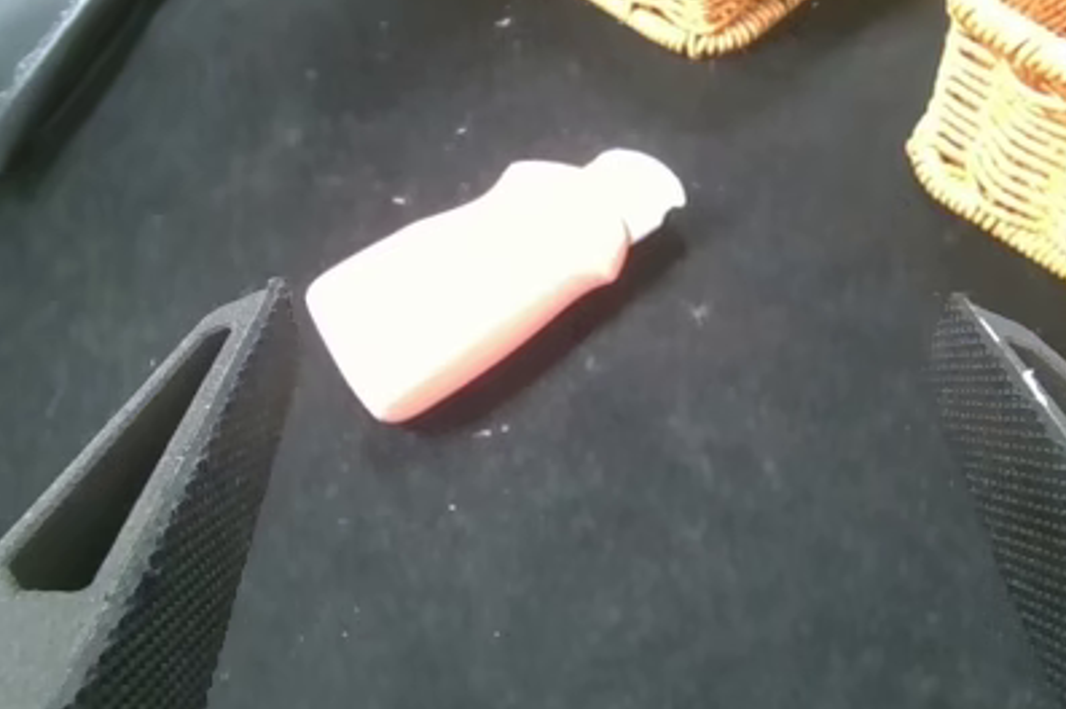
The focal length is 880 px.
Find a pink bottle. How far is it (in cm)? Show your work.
Pixel: (473, 288)
Edge pixels: (335, 365), (665, 167)
Size in pixels = sqrt((665 - 335)^2 + (365 - 167)^2) = 385 px
Physical size ≈ 11.7 cm
Depth = focal length * physical size / size in pixels = 880 * 11.7 / 385 = 26.7 cm
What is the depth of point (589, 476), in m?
0.25
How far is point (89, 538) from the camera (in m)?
0.09
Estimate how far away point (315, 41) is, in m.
0.36
